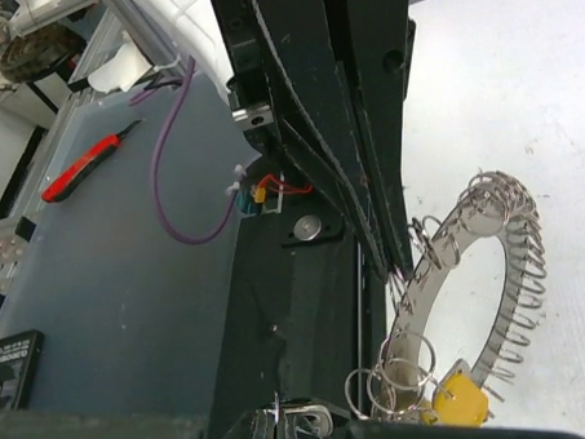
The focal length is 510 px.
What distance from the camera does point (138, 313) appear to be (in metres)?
0.549

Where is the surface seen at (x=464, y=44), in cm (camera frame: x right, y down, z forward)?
(19.0, -19.4, 56.1)

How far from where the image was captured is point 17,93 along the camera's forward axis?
2.351 meters

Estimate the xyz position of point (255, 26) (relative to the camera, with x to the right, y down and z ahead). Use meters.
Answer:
(-0.012, -0.064, 0.165)

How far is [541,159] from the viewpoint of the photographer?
442 mm

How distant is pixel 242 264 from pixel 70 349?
22.7 centimetres

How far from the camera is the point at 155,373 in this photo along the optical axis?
493mm

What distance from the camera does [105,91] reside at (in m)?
0.865

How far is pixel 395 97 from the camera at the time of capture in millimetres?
166

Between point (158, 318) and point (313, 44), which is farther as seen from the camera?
point (158, 318)

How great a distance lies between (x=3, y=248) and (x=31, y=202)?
88 millimetres

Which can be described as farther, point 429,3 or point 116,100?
point 116,100

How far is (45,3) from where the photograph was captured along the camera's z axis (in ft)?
3.952

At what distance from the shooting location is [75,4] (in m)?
1.197

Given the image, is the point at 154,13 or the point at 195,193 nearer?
the point at 154,13

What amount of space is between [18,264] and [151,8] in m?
0.447

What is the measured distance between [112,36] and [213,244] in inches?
25.82

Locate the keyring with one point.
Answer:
[417,293]
